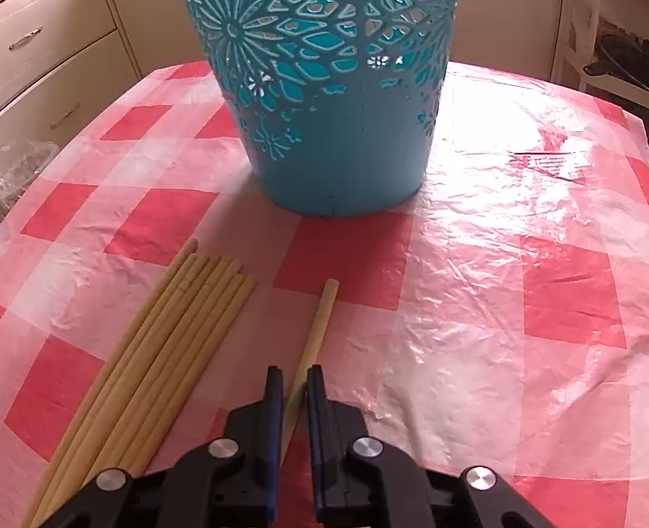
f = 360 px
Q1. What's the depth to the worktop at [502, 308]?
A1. 13.9cm.

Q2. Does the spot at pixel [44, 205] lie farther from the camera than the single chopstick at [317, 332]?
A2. Yes.

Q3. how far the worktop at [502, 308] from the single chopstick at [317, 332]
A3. 7.9cm.

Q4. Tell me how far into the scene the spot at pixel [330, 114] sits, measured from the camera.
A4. 12.9cm.

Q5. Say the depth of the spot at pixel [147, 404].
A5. 12.4cm.

